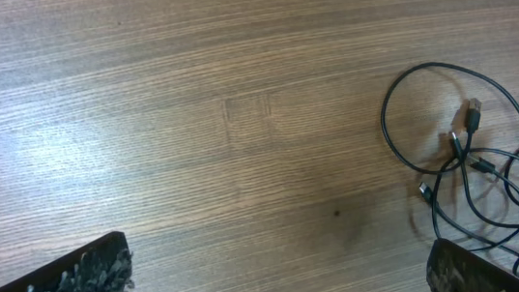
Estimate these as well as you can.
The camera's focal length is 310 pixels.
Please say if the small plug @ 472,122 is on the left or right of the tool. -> right
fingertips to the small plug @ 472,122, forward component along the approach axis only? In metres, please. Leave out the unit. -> 0.21
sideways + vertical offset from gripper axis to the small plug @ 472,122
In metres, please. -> right 0.18; down 0.04
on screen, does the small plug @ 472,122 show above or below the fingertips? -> above
